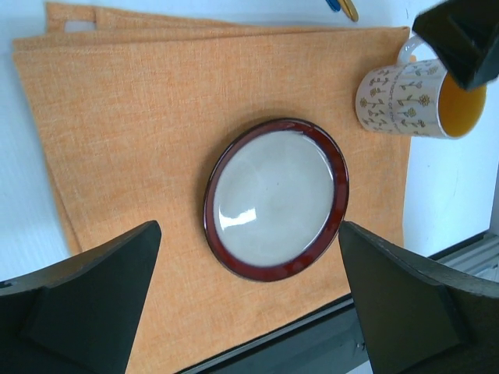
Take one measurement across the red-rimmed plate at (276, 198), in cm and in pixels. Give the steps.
Real size ≈ 19.8 cm
Edge pixels: (243, 276), (308, 121)
Size in pixels = √((308 - 243)² + (276 - 121)²) = 168 px
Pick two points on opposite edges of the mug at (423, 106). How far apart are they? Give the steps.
Real size ≈ 12.9 cm
Edge pixels: (374, 70), (462, 135)
Size in pixels = √((462 - 374)² + (135 - 70)²) = 109 px
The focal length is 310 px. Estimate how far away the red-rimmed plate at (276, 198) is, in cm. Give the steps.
Depth = focal length × real size / size in pixels = 310 × 19.8 / 168 = 36.5 cm
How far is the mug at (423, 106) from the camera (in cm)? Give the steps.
Depth = focal length × real size / size in pixels = 310 × 12.9 / 109 = 36.7 cm
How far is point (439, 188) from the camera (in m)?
0.534
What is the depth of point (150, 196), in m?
0.316
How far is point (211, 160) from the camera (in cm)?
33.7
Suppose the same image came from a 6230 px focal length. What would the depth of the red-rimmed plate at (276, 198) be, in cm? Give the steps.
Depth = focal length × real size / size in pixels = 6230 × 19.8 / 168 = 734.2 cm
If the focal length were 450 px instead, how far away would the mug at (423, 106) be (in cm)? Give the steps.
Depth = focal length × real size / size in pixels = 450 × 12.9 / 109 = 53.3 cm
